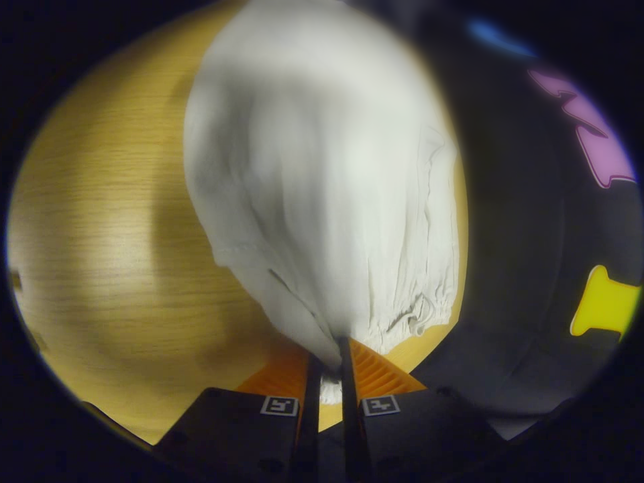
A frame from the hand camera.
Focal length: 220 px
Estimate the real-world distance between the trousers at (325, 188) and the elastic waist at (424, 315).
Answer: About 0.185 m.
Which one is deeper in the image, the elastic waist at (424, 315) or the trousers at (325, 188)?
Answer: The elastic waist.
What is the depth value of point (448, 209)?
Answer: About 0.278 m.
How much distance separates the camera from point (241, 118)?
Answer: About 0.091 m.
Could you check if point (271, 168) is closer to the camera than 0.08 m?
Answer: No.
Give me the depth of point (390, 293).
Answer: About 0.171 m.
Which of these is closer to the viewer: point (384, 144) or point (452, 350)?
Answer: Point (384, 144).
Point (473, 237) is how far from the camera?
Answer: About 0.429 m.
